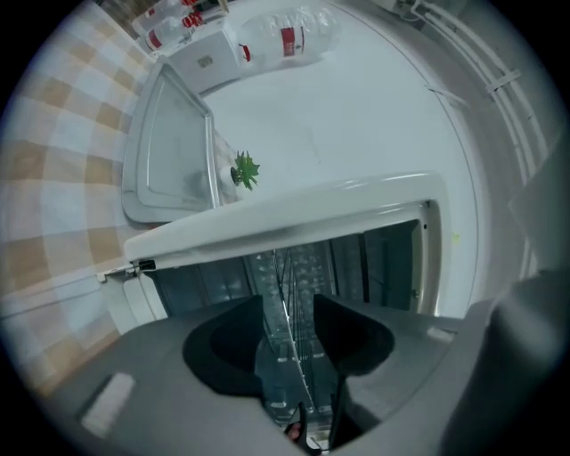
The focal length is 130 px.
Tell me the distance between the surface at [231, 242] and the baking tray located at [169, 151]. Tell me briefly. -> ~0.218 metres
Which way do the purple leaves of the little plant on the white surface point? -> The little plant's leaves are green, not purple, and they spread out in several directions.
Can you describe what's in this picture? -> Your gripper is over an open, white-framed container or appliance on a white surface, with a grey tray, a checkered cloth and clear plastic bottles nearby.
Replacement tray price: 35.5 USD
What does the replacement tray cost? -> The replacement tray costs 35.5 USD.
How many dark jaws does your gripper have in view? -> There are two dark jaws in view.
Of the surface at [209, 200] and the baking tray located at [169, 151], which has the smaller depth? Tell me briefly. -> Looks like the baking tray located at [169, 151].
